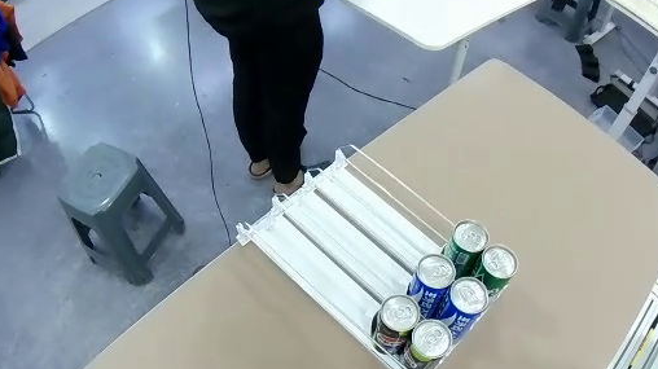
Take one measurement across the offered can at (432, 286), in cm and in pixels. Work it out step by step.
True size: about 4.6 cm
Opposite edges: (414, 276), (445, 293)
Size in the image = sqrt((445 - 414)^2 + (293 - 276)^2) = 35 px
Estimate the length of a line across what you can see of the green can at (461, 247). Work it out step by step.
True size: about 4.6 cm
Opposite edges: (449, 241), (479, 256)
Size in the image = sqrt((479 - 449)^2 + (256 - 241)^2) = 34 px
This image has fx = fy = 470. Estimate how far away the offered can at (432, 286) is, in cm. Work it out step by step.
Depth = focal length * true size / size in the image = 470 * 4.6 / 35 = 61.8 cm
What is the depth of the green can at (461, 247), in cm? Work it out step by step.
Depth = focal length * true size / size in the image = 470 * 4.6 / 34 = 63.6 cm
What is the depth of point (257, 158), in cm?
179.0
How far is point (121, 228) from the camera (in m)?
1.405
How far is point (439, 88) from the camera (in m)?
2.293
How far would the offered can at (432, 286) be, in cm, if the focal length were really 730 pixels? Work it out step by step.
Depth = focal length * true size / size in the image = 730 * 4.6 / 35 = 95.9 cm
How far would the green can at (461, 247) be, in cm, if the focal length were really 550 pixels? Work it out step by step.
Depth = focal length * true size / size in the image = 550 * 4.6 / 34 = 74.4 cm
